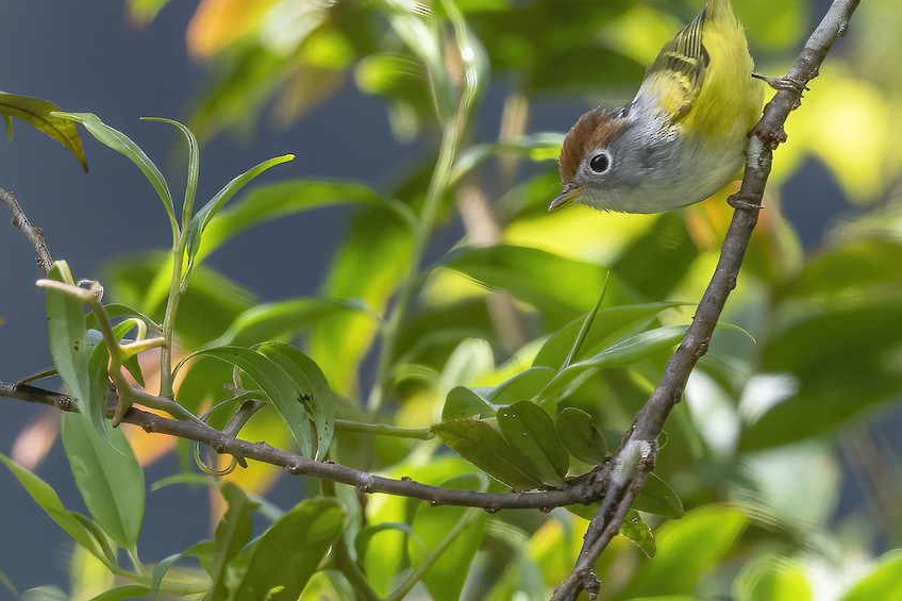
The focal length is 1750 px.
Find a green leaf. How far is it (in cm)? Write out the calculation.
Position in the image: (294, 204)
Opposite edges: (201, 232), (411, 210)
Size in the image = √((411 − 201)² + (232 − 210)²) = 211 px
Physical size ≈ 5.8 cm
Depth = focal length × physical size ÷ size in the image = 1750 × 5.8 ÷ 211 = 48.1 cm
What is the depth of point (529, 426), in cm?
37.5
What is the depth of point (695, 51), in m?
0.586
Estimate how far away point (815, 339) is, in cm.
53.9
